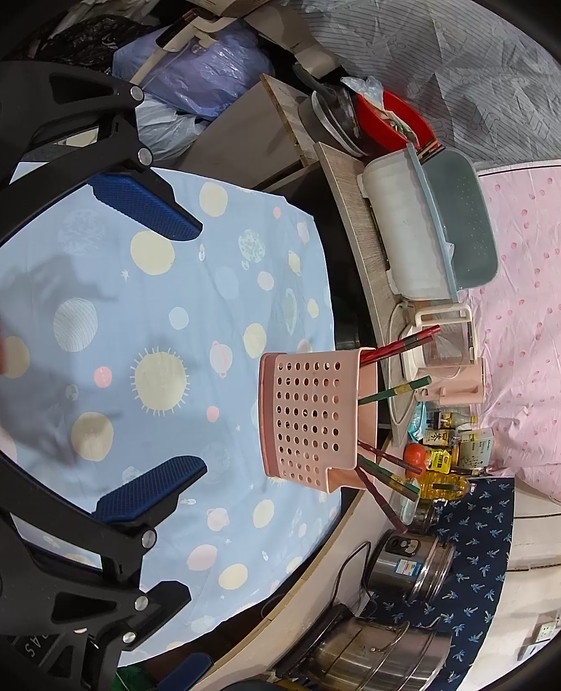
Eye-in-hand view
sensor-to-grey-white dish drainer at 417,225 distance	50.7 centimeters
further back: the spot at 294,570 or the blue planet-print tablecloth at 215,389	The spot at 294,570
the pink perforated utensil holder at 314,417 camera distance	31.0 centimeters
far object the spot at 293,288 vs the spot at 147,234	The spot at 293,288
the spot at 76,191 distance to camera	17.5 centimeters
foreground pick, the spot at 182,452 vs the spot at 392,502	The spot at 182,452
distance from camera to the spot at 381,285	60.1 centimeters
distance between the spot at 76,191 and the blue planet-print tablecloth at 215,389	27.9 centimeters
